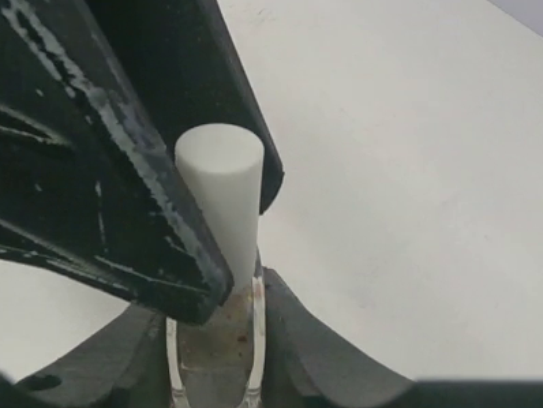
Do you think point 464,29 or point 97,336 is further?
point 464,29

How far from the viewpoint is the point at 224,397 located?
119 mm

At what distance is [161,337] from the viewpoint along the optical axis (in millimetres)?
104

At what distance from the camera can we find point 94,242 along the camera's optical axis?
3.41 inches

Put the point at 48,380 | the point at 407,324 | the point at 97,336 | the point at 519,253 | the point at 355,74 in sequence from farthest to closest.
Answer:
the point at 355,74 > the point at 519,253 > the point at 407,324 > the point at 97,336 > the point at 48,380

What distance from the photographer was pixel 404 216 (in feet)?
1.806

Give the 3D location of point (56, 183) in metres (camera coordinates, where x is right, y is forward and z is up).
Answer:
(-0.034, 0.081, 0.003)

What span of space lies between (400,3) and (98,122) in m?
0.683

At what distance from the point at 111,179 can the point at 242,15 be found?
24.99 inches

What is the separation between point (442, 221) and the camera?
1.804 feet

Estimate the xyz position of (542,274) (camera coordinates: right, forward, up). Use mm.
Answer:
(257, 529, -68)

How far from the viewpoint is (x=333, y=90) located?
2.038ft

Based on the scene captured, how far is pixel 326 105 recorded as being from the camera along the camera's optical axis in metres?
0.611

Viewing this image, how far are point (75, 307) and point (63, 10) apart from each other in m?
0.468

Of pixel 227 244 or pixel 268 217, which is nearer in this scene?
pixel 227 244

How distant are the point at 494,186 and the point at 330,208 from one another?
0.564 feet

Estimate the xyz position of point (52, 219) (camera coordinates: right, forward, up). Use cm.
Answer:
(-3.6, 8.4, -0.2)

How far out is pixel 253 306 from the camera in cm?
11.5

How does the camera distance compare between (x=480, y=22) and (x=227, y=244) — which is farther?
(x=480, y=22)

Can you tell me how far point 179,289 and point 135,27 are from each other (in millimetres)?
56

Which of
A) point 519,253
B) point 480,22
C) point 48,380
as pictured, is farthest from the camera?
point 480,22

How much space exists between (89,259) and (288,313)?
1.66 inches

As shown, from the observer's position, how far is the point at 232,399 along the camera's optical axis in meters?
0.120
